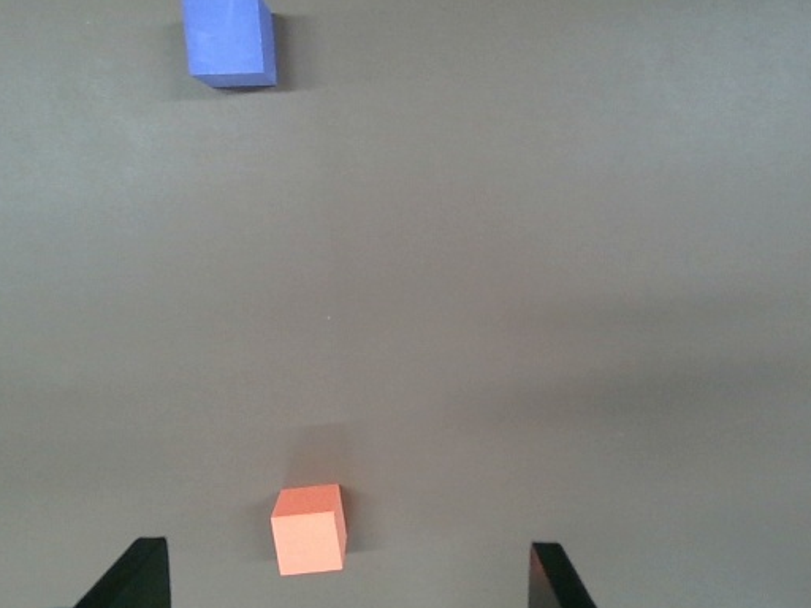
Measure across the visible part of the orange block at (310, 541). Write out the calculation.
True size ≈ 8.1 cm
Endpoints: (303, 488), (314, 571)
Size in pixels = sqrt((314 - 303)^2 + (571 - 488)^2) = 84 px
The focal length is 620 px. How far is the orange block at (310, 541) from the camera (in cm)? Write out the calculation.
Depth = focal length * true size / size in pixels = 620 * 8.1 / 84 = 59.8 cm
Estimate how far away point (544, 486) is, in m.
0.637
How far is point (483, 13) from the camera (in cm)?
53.0
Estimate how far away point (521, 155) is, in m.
0.559
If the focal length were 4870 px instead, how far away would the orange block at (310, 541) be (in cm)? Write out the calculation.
Depth = focal length * true size / size in pixels = 4870 * 8.1 / 84 = 469.6 cm
